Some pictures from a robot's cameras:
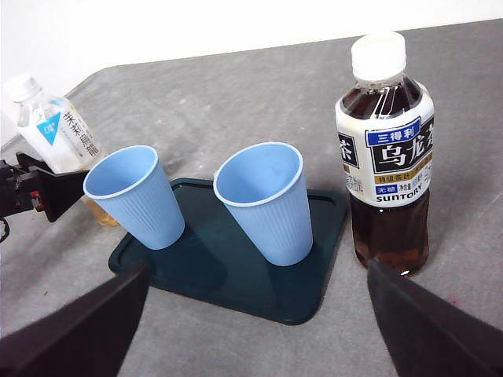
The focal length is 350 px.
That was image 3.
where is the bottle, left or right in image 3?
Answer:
Right.
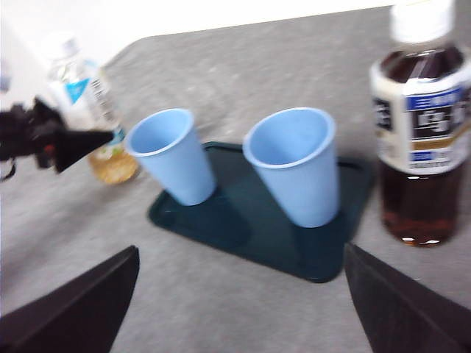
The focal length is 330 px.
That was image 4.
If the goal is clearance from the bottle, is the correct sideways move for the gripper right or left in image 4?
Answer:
Right.
